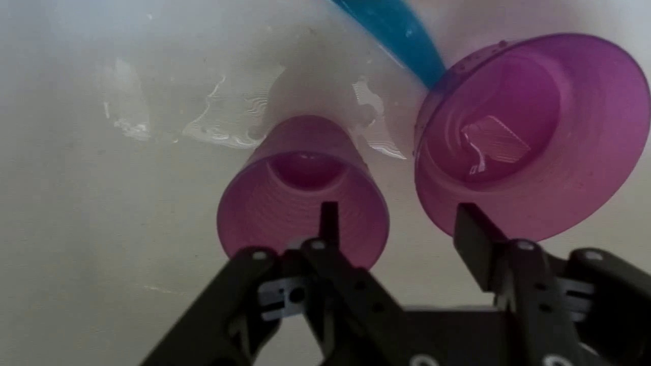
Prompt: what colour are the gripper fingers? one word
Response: Black

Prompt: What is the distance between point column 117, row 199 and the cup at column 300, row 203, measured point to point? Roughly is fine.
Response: 13cm

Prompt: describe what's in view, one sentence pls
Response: Two purple cups lie on a pale, shiny surface with part of a blue object near the top, and black gripper fingers reach in from the bottom.

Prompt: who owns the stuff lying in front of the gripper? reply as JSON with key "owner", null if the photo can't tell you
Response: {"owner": null}

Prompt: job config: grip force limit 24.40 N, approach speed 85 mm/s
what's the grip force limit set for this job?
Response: 24.40 N

